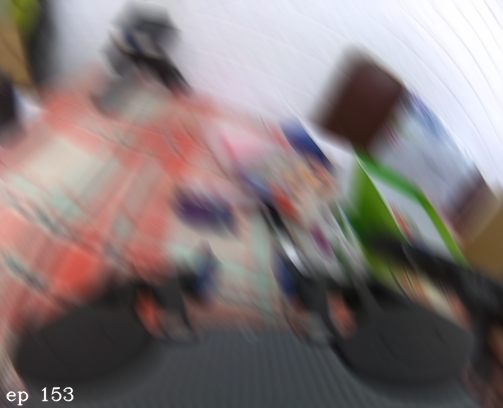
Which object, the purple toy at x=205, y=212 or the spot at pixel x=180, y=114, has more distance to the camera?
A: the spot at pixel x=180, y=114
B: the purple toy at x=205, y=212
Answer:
A
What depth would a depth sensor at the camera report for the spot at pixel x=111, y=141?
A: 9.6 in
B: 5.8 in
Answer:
A
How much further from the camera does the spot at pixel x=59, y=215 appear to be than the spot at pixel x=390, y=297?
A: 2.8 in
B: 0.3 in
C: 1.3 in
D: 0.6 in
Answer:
A
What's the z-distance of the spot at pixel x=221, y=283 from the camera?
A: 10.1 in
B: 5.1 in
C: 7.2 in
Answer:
C
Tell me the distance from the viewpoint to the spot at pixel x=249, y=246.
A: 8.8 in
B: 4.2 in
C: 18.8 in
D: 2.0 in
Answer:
A
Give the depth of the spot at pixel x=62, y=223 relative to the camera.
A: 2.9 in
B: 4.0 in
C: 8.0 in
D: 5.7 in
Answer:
D
